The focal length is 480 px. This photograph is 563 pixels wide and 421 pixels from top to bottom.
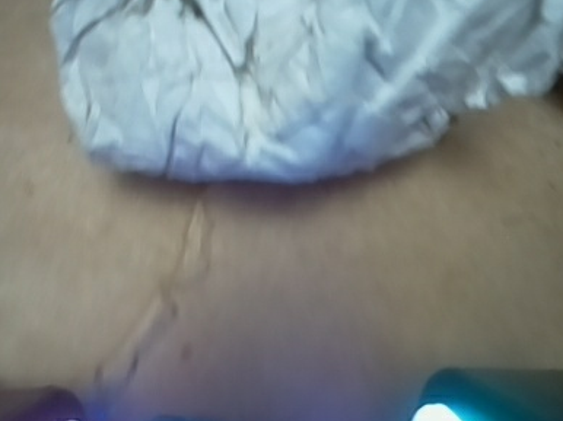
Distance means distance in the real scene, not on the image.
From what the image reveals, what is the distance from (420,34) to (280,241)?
39 millimetres

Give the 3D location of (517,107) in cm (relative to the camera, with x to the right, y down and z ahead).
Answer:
(4.7, -2.1, 10.1)

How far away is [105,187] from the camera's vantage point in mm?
76

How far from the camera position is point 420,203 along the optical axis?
9.0cm

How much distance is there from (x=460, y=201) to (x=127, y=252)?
0.061 metres

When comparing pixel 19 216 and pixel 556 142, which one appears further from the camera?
pixel 556 142

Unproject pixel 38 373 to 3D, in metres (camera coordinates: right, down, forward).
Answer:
(-0.036, 0.024, 0.067)

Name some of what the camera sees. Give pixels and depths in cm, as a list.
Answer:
- crumpled white paper ball [343, 24]: 5.2 cm

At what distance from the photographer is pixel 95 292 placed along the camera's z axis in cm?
7.2

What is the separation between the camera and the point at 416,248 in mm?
88

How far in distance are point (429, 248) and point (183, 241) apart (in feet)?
0.145

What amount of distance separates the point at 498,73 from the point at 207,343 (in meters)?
0.056

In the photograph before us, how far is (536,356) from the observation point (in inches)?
3.53

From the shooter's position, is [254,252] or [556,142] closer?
[254,252]

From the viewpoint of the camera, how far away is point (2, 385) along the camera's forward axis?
65 mm

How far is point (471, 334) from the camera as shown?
8.7 centimetres

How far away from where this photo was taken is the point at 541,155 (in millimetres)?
100
